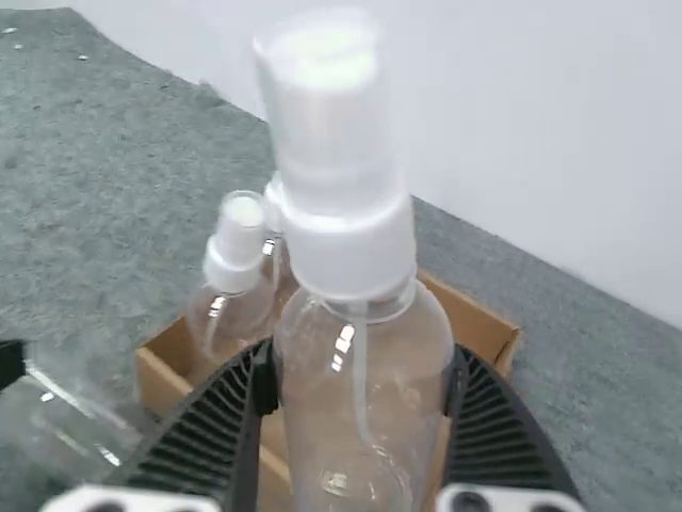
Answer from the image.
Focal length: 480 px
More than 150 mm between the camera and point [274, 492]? Yes.
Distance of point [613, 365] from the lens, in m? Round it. I'd say 0.35 m.
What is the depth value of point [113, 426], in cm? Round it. Looks like 26 cm.
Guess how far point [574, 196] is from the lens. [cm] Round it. The depth is 38 cm.
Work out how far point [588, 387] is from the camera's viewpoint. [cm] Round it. Close to 33 cm.
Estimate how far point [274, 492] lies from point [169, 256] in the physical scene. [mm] Straight line: 190 mm.
